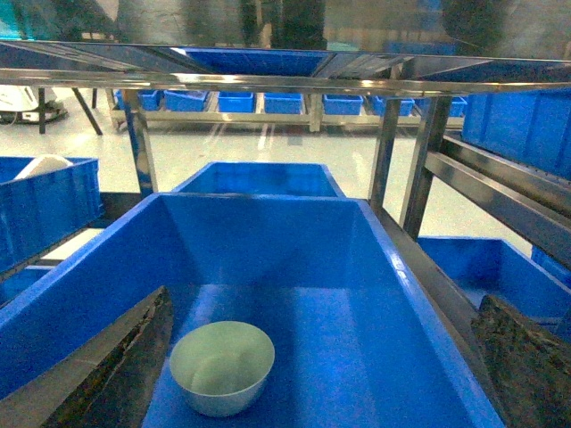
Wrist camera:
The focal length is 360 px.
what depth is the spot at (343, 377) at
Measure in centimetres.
45.2 centimetres.

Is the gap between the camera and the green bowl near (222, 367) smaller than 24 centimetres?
No.

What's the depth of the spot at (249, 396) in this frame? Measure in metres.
0.378 metres.

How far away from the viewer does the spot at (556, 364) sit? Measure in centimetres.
7.3 centimetres.

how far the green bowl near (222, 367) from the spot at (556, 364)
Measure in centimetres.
43.9 centimetres.

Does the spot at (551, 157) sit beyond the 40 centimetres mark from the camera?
Yes.

